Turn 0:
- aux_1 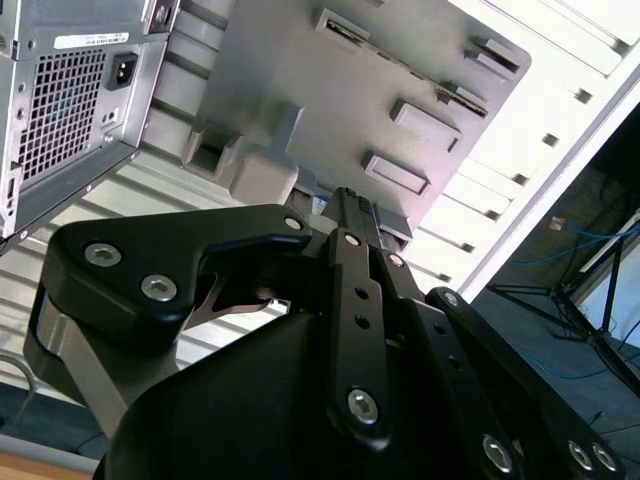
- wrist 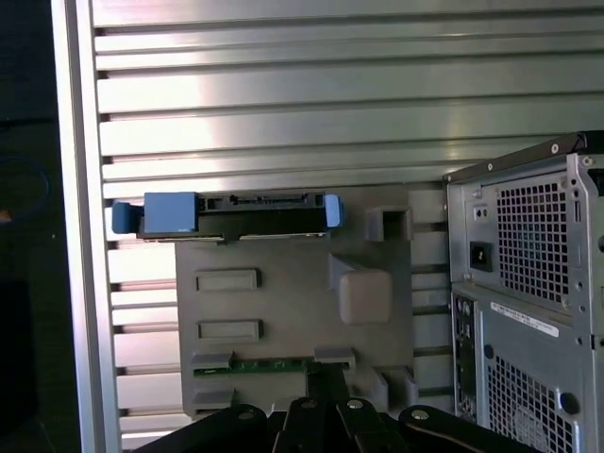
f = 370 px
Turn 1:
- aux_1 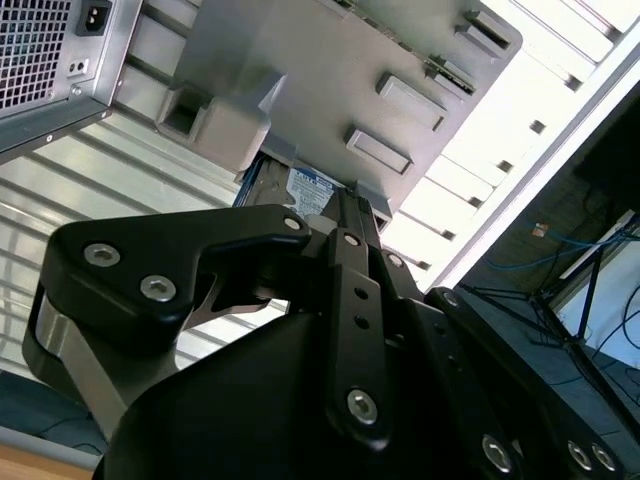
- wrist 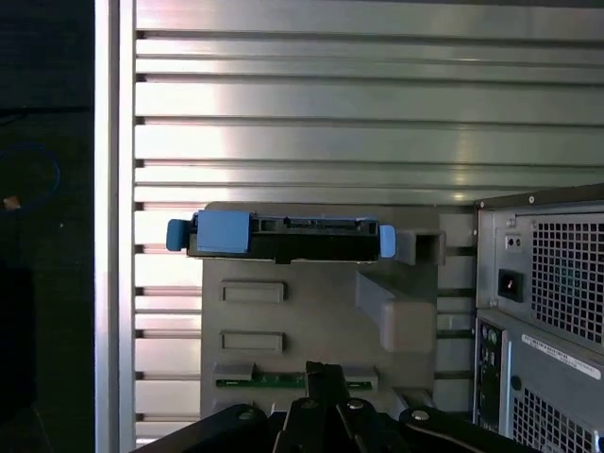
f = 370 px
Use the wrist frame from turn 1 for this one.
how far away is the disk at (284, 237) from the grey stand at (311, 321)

My estimate is 17.1 cm.

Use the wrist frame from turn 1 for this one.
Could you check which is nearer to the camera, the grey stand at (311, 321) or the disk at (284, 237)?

Pretty sure it's the disk.

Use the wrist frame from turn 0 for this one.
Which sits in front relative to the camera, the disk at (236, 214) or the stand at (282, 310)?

Should be the disk.

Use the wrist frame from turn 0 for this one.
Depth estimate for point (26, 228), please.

About 116.8 cm from the camera.

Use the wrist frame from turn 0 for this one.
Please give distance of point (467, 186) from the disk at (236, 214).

Roughly 23.2 cm.

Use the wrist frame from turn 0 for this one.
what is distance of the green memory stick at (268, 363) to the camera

Roughly 33.4 cm from the viewpoint.

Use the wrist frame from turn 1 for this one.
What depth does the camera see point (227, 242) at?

Roughly 18.9 cm.

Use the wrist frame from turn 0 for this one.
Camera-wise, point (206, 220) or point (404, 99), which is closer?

Should be point (206, 220).

